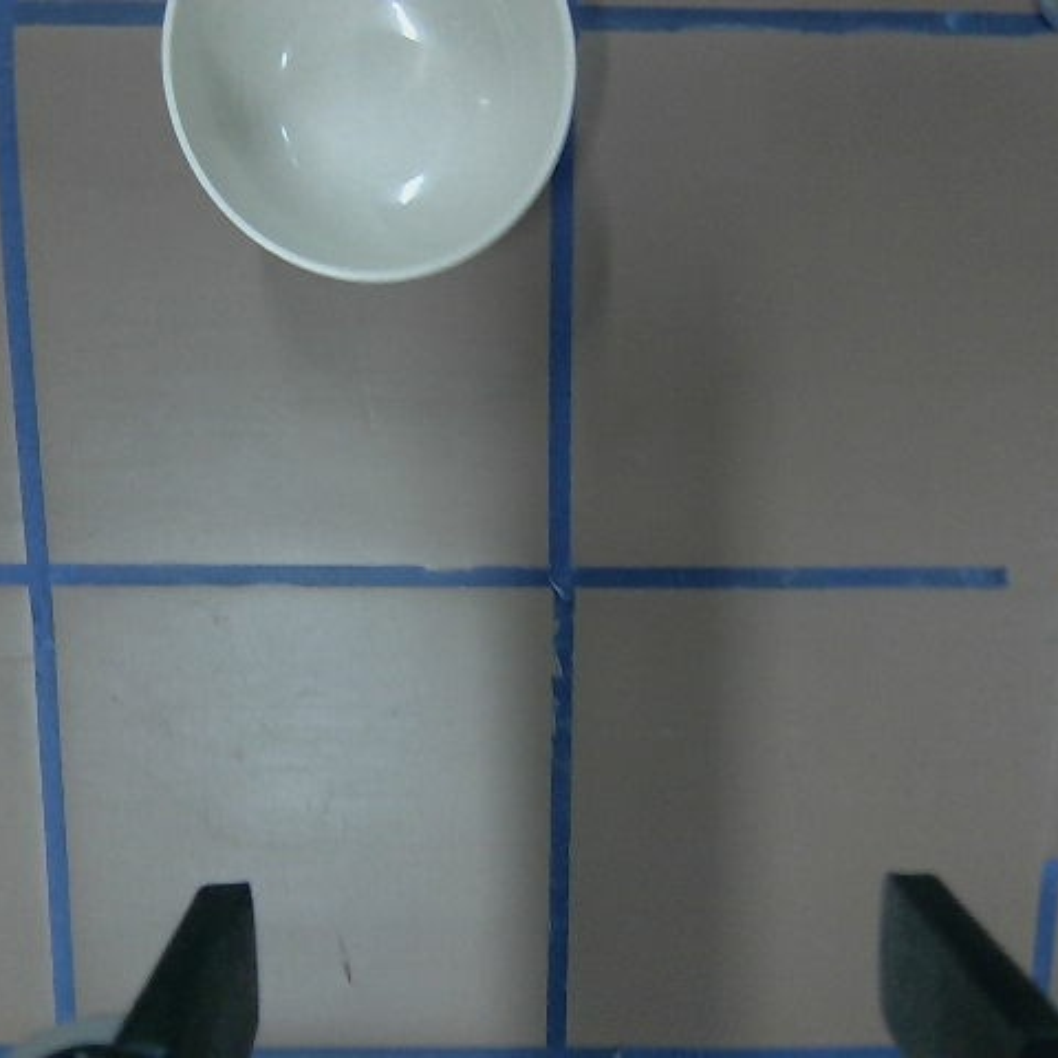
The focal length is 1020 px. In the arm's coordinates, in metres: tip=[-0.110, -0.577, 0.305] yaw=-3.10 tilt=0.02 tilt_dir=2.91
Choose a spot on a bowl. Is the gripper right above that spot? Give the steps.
Bowl: at (375, 137)
Going straight down, the gripper lands at: (500, 577)
Offset right in the picture ≈ -0.050 m
Offset up in the picture ≈ 0.194 m
Picture right, in the arm's axes = (cos(yaw), sin(yaw)) = (cos(-3.10), sin(-3.10)) = (-0.999, -0.042)
Picture up, in the arm's axes = (-sin(yaw), cos(yaw)) = (0.042, -0.999)
Move = offset right * picture right + offset up * picture up = -0.050 * (-0.999, -0.042) + 0.194 * (0.042, -0.999) = (0.058, -0.192) m
Target = tip + move = (-0.110, -0.577) + (0.058, -0.192) = (-0.052, -0.769) m
Distance to move = sqrt(0.058^2 + (-0.192)^2) = 0.201 m
Lined up (within 0.02 m)? 0.201 >= 0.02, so no
